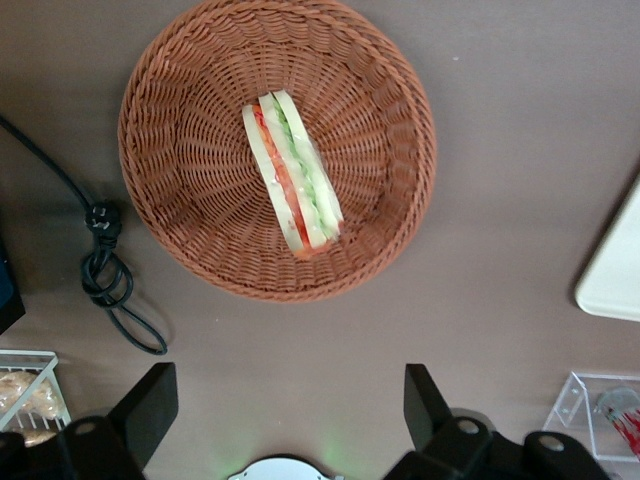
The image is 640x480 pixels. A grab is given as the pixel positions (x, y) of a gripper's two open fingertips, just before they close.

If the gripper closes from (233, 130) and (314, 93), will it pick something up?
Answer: No

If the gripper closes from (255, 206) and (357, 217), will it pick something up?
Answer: Yes

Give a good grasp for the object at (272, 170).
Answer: [[260, 214], [346, 175]]

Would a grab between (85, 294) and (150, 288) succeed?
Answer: Yes

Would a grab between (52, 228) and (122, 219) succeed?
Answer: No

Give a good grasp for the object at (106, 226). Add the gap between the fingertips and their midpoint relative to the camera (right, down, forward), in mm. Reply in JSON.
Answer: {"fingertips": [[82, 251], [141, 292]], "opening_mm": 81, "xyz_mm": [-257, 34, 472]}

